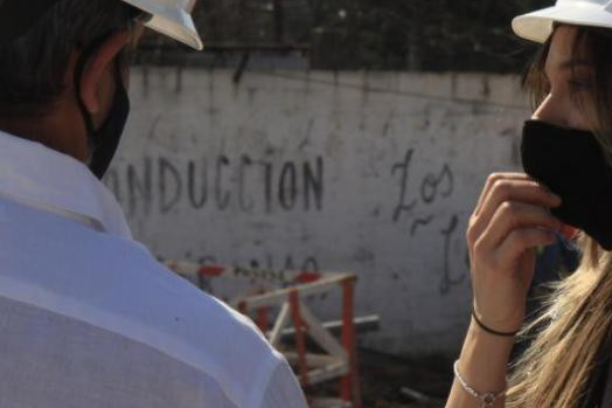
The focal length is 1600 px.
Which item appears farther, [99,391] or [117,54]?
[117,54]

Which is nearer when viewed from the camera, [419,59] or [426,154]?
[426,154]

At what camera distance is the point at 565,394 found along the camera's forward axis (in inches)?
103

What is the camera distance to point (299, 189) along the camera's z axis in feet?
52.5

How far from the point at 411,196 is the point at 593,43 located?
13.7 metres

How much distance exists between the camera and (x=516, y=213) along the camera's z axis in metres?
2.61

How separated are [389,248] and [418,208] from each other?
19.9 inches

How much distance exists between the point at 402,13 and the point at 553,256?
605 inches

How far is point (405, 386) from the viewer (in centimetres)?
1402

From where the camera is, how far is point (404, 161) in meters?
16.3

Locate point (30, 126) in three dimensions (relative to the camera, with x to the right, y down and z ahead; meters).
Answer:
(-0.27, -0.08, 1.63)

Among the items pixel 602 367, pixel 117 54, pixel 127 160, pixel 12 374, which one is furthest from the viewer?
pixel 127 160

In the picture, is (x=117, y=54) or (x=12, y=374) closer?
(x=12, y=374)

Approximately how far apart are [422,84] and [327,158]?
4.06 feet

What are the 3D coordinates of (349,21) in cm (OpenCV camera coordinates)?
(66, -277, 2428)

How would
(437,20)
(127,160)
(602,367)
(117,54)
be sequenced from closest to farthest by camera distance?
(117,54)
(602,367)
(127,160)
(437,20)

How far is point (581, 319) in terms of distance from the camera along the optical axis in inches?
108

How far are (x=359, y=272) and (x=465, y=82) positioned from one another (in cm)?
226

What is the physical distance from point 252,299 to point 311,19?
46.3 ft

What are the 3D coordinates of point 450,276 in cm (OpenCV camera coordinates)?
(146, 74, 1618)

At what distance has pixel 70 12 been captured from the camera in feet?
5.47

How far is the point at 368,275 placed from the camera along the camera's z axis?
1610cm

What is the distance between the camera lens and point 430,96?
53.4 feet
